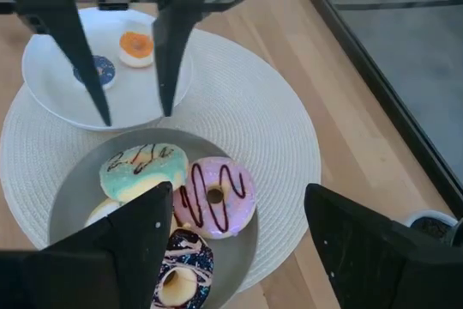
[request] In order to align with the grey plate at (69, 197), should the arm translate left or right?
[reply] I'm going with left.
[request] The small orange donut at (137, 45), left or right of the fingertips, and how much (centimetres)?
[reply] Estimate: 11.0 centimetres left.
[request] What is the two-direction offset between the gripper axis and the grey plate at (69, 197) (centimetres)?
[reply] The gripper should go 14.6 centimetres left and 7.3 centimetres down.
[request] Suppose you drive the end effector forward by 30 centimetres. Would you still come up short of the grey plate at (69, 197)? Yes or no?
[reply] no
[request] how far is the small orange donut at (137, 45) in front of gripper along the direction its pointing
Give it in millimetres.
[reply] 285 millimetres along the approach axis.
